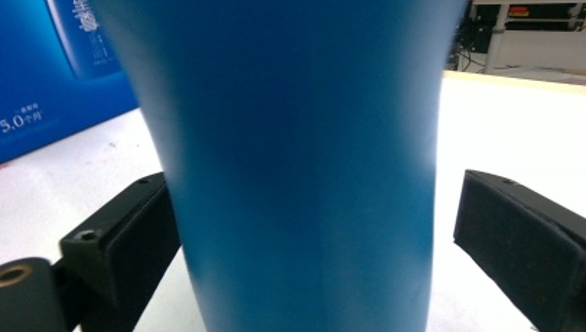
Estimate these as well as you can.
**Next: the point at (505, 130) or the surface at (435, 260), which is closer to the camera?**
surface at (435, 260)

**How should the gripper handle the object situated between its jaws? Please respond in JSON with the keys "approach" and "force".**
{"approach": "Centre the object between the jaws and close them evenly on its sides", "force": "Begin gently and increase only as needed to prevent slipping"}

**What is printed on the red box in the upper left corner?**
The box is blue, not red; its print includes "5.0".

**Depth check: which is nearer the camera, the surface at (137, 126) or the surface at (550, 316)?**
surface at (550, 316)

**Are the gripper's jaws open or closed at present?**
Open.

